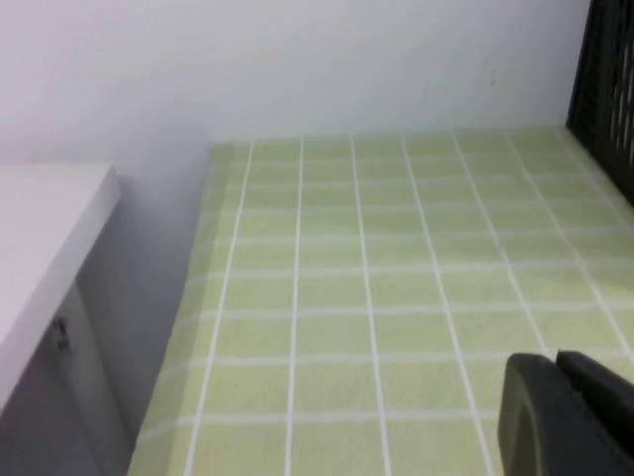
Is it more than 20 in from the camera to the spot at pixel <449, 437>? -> No
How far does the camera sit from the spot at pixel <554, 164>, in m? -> About 0.523 m
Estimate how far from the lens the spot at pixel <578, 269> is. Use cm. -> About 40.6 cm
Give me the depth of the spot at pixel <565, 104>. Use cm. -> About 57.4 cm
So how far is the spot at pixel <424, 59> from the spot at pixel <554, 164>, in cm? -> About 14.7 cm
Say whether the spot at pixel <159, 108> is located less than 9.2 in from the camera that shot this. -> No
